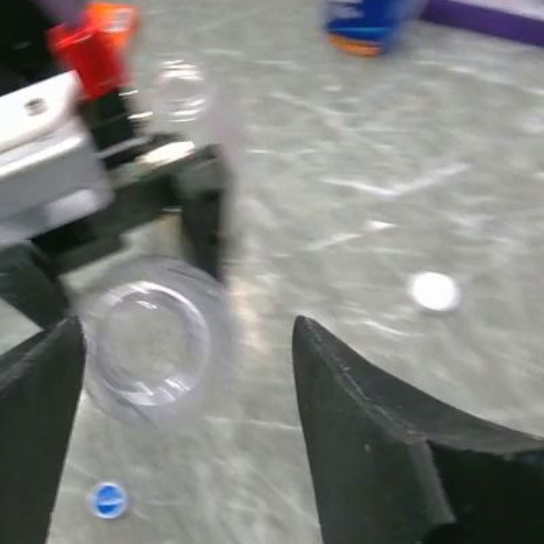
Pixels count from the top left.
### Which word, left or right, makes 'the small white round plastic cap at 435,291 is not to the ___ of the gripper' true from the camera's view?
left

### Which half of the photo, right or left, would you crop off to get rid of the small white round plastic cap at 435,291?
right

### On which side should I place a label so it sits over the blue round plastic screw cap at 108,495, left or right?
left

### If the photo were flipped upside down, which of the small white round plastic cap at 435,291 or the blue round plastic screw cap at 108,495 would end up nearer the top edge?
the blue round plastic screw cap

